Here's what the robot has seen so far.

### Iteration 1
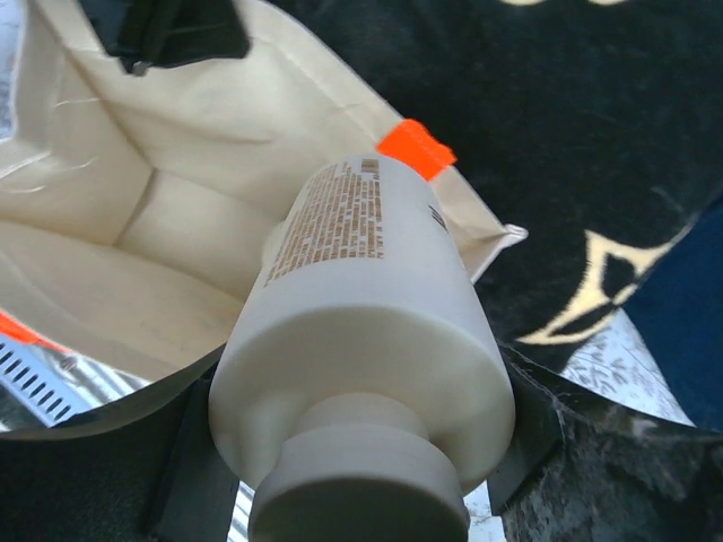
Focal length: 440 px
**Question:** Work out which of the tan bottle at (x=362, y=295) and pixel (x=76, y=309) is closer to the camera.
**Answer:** tan bottle at (x=362, y=295)

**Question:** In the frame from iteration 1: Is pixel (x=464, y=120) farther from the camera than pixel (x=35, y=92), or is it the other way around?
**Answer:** pixel (x=464, y=120)

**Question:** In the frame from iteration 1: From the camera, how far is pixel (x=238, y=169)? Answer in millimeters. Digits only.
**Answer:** 429


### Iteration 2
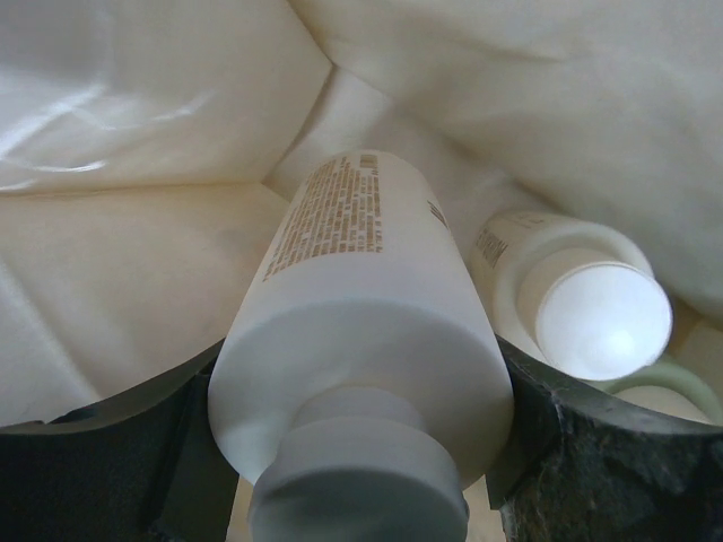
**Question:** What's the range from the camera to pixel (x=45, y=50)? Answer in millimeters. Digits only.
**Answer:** 98

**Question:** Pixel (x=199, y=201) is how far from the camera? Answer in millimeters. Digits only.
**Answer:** 200

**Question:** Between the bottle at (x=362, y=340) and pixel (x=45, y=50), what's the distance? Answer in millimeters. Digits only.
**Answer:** 96

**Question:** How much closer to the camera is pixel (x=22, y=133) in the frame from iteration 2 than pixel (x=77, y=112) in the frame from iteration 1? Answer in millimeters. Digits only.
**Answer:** 174

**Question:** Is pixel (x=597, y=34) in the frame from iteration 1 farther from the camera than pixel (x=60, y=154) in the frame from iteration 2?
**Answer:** Yes.

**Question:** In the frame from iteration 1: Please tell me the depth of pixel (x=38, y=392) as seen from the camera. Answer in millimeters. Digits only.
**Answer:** 437

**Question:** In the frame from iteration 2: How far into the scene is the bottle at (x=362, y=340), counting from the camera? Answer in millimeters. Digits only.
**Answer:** 85

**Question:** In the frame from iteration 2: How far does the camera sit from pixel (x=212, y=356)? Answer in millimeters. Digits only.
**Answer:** 111

